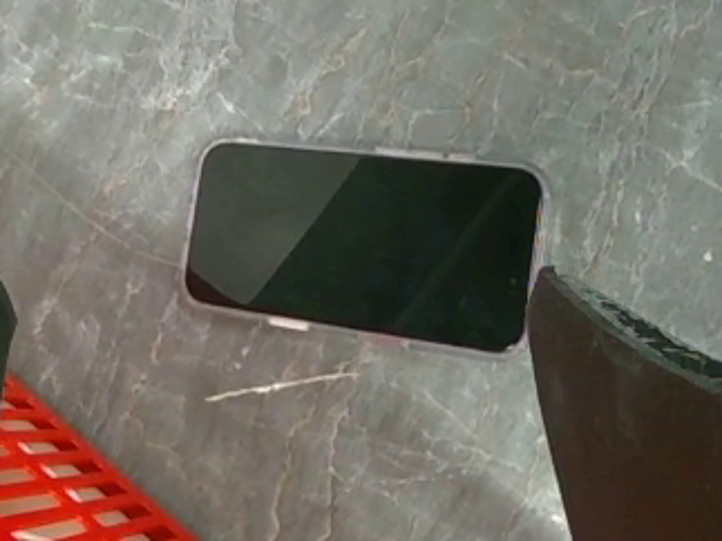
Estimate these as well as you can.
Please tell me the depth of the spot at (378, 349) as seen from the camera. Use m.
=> 0.391
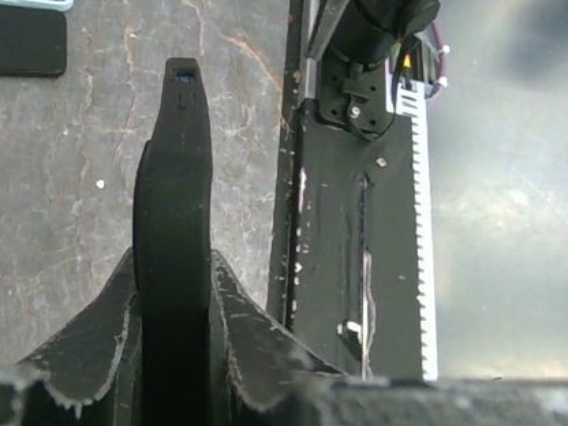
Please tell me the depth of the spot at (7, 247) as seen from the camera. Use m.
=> 0.422
